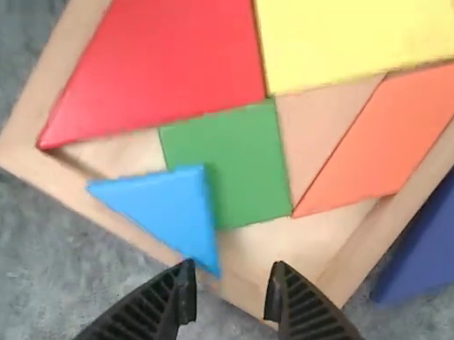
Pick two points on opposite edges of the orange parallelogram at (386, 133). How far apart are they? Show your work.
Physical size ≈ 2.6 cm
Edges: (359, 113), (422, 159)
Apparent size = √((422 - 359)² + (159 - 113)²) = 78 px
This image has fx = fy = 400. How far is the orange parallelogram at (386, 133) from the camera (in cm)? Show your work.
Depth = focal length · physical size / apparent size = 400 · 2.6 / 78 = 13.3 cm
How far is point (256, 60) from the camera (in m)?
0.118
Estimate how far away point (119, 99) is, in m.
0.117
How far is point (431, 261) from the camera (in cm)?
13.9
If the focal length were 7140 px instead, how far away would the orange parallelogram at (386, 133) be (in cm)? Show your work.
Depth = focal length · physical size / apparent size = 7140 · 2.6 / 78 = 238.0 cm
